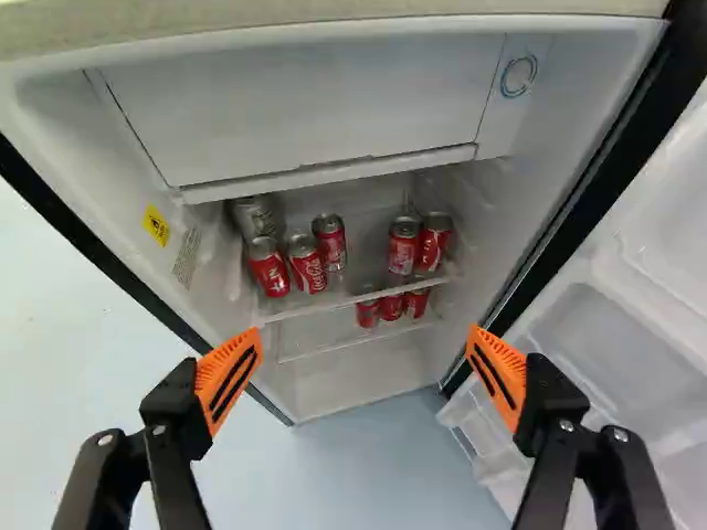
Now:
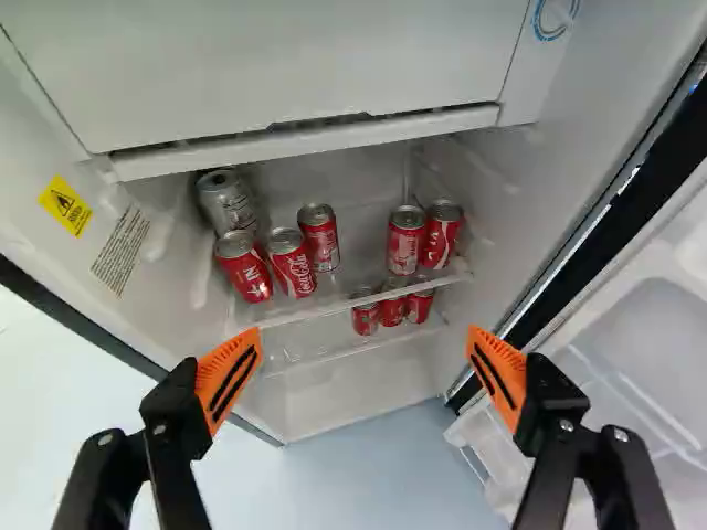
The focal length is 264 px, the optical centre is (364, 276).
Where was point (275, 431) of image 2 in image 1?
[287, 411]
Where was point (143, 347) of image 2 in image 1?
[200, 329]
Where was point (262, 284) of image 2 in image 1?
[282, 281]
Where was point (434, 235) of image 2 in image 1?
[428, 242]
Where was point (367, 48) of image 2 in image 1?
[372, 112]
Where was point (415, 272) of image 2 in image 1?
[412, 273]
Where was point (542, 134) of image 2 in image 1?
[512, 165]
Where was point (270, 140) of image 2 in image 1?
[298, 175]
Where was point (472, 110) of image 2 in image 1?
[454, 149]
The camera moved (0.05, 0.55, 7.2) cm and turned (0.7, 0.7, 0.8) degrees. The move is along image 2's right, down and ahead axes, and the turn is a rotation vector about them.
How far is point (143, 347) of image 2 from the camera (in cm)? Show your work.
Match in image 1: (200, 329)
Lens distortion: small
Without the rotation = (200, 329) rotated by (-0.7, -0.7, -0.8) degrees = (196, 335)
Parallax in x = 196 − 143 = 53 px
Pixels from centre = 196 − 364 = -168 px
Depth = (focal length × move right − pixels from centre × move ahead) ÷ parallax = (264 × 0.05 − (-168) × 7.2) ÷ 53 = (13.2 − (-1209.6)) ÷ 53 = 1222.8 ÷ 53 = 23.1 cm
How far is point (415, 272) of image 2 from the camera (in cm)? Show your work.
Match in image 1: (412, 273)
Lens distortion: small
Without the rotation = (412, 273) rotated by (-0.7, -0.7, -0.8) degrees = (409, 276)
Parallax in x = 409 − 415 = -6 px, too small to triangulate
Depth by eye ≈ 44.8 cm
